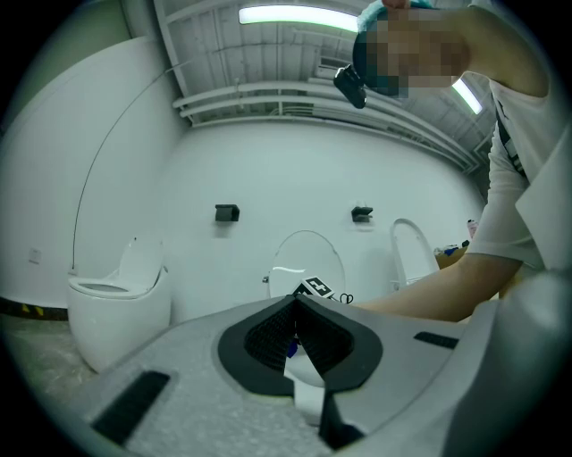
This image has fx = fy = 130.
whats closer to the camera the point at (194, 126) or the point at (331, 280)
the point at (331, 280)
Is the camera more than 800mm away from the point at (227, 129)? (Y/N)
Y
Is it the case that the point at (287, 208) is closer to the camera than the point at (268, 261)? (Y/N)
N
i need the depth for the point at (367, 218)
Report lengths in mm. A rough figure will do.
~1101mm
